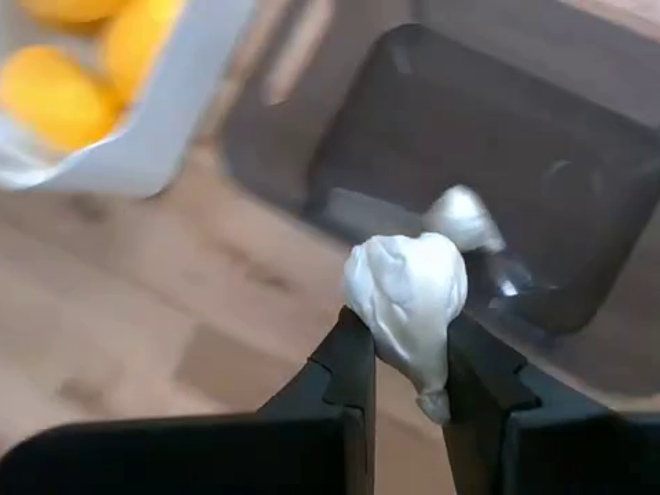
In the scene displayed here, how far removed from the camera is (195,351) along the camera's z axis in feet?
0.911

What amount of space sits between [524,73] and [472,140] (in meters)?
0.047

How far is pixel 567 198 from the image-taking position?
0.747ft

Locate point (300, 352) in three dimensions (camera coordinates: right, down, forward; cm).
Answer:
(-1.6, 6.1, 26.2)

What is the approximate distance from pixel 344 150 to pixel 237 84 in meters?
0.080

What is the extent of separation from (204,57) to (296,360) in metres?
0.179

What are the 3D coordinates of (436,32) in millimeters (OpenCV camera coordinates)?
(61, -123, 250)

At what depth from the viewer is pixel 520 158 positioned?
23.5cm

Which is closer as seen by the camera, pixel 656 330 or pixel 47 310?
pixel 656 330

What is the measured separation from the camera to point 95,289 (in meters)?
0.297

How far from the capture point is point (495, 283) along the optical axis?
0.235m

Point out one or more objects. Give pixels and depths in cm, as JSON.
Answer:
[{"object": "dark grey bin", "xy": [641, 296], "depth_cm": 21.6}, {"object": "white garlic bulb", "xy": [406, 304], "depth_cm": 9.4}]

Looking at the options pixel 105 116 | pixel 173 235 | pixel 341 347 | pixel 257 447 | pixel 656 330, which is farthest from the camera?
pixel 173 235

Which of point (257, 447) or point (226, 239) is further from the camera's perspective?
point (226, 239)

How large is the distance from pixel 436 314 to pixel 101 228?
265 millimetres

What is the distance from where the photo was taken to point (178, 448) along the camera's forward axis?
37 mm

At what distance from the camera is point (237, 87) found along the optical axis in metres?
0.279

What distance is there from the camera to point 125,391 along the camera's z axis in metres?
0.288
